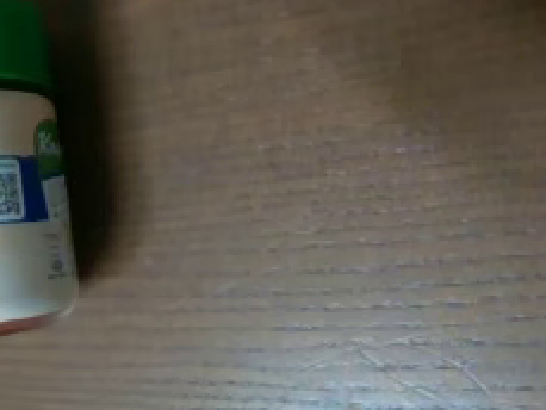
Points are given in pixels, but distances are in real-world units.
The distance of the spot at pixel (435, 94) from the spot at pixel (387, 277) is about 48 mm.
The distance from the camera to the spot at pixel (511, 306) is 192 mm.
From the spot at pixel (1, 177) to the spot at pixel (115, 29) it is 62 mm.
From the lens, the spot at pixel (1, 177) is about 186 mm away.
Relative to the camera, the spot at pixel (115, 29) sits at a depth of 225 mm.
